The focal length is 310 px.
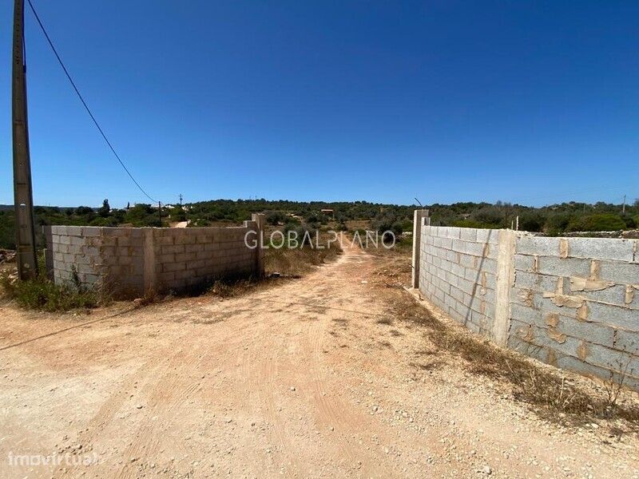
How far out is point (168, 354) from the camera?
4129mm

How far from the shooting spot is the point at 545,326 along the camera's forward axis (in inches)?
153

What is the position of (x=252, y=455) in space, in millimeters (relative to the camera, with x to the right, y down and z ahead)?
(-509, 1629, 2352)

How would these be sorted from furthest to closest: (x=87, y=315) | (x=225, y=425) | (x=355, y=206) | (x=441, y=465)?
(x=355, y=206)
(x=87, y=315)
(x=225, y=425)
(x=441, y=465)

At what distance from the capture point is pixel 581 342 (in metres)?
3.54

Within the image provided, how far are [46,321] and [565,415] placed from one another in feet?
24.7

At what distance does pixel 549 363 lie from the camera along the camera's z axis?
3850 mm

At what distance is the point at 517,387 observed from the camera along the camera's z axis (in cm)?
329

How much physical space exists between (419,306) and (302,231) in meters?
14.0

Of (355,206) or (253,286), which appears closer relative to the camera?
(253,286)

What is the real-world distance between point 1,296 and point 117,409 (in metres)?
6.45

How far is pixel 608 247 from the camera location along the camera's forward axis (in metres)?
3.34

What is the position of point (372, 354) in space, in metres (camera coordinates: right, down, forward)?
(0.72, 1.57, 4.24)

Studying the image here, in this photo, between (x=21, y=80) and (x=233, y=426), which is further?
(x=21, y=80)

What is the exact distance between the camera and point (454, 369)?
12.4 feet

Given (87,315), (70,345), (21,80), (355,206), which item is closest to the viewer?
(70,345)

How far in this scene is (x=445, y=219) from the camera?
19.1 meters

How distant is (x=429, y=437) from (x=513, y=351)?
240cm

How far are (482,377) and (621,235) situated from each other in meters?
5.91

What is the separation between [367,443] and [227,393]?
4.91ft

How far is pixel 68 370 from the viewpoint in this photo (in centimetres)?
368

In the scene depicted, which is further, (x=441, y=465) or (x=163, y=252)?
(x=163, y=252)

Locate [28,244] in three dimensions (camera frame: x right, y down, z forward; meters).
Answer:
(-6.87, 0.12, 7.36)
